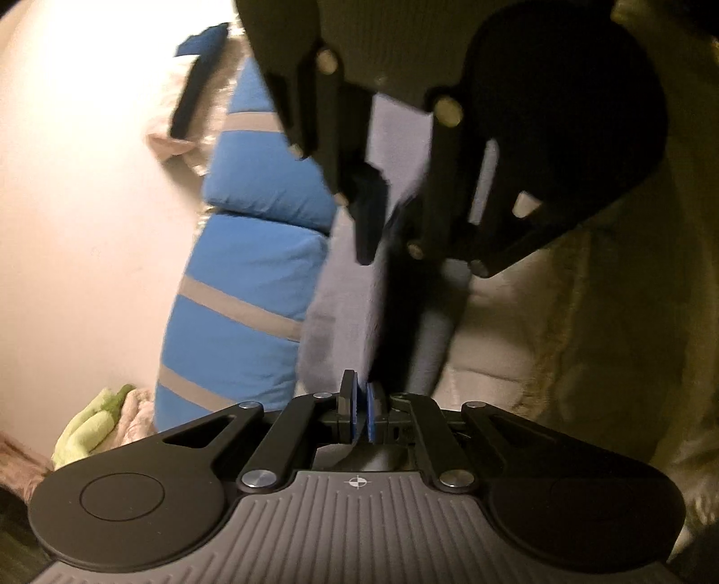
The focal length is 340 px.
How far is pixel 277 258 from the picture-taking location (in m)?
0.63

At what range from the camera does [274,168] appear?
609 millimetres

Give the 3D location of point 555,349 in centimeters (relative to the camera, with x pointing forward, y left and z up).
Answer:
(10.8, -7.3, -1.8)

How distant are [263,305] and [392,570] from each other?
2.048 ft

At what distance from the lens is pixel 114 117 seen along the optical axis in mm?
785

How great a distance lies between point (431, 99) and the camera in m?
0.07

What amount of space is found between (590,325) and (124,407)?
1.12 m

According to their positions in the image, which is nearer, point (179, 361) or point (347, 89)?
point (347, 89)

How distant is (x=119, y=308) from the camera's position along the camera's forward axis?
934mm

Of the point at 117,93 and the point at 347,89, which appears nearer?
the point at 347,89

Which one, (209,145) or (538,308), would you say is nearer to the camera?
(538,308)

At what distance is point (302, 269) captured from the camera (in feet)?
2.06

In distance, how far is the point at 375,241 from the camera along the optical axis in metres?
0.14

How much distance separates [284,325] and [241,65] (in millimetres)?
685

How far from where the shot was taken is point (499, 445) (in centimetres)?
7.0

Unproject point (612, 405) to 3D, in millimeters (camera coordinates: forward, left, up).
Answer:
(86, -87, -36)

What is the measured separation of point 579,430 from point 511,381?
36 mm
